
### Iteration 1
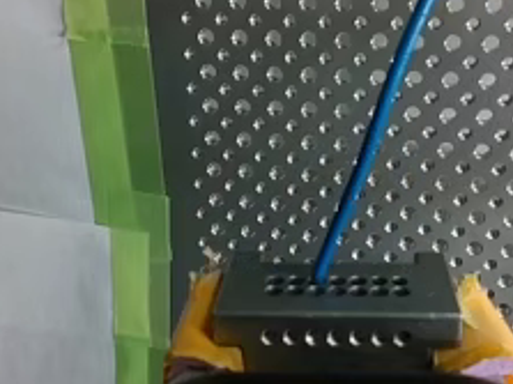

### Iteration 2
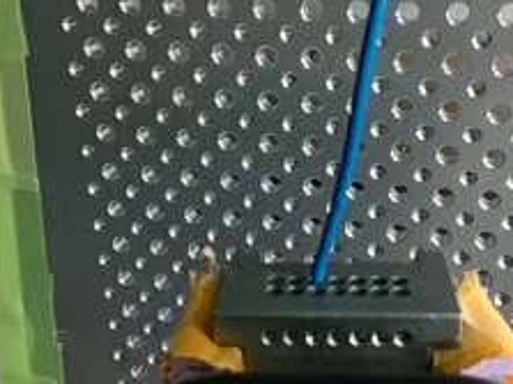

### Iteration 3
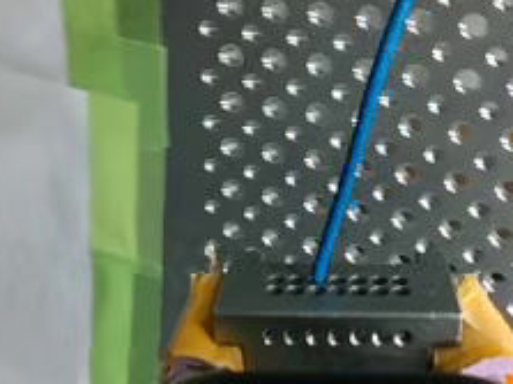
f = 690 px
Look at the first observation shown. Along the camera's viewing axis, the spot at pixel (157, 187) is 444 millimetres out.
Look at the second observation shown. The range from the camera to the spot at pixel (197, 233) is 346 millimetres.
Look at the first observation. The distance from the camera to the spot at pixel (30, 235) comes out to 485 millimetres.
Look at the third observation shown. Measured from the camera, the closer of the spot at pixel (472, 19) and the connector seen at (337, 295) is the connector seen at (337, 295).
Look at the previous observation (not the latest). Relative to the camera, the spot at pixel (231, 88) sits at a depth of 311 millimetres.
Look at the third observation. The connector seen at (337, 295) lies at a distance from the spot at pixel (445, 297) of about 18 millimetres.
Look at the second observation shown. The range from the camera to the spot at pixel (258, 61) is 303 millimetres.
